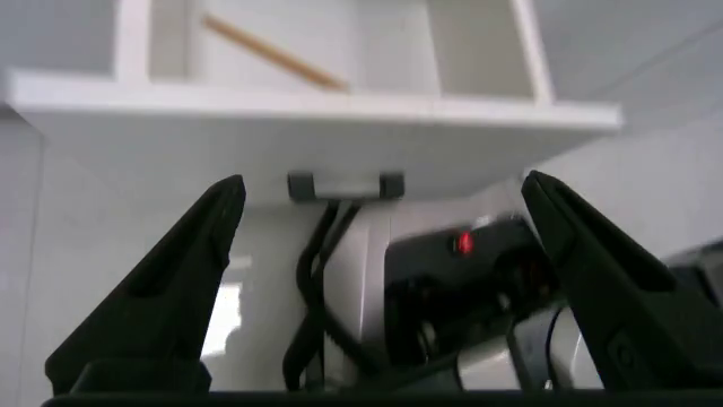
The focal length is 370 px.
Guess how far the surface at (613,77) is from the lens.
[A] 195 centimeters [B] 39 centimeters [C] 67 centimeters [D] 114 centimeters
C

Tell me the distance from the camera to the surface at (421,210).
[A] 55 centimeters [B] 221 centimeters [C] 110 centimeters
A

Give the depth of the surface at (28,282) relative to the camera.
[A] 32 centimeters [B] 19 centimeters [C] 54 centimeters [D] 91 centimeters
C

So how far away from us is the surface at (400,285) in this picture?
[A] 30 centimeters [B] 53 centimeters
B

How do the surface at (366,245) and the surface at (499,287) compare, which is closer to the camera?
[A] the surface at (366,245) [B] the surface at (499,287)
A

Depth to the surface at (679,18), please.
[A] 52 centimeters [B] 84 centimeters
A

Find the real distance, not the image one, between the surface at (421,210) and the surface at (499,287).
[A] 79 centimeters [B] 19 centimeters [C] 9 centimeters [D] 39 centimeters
B

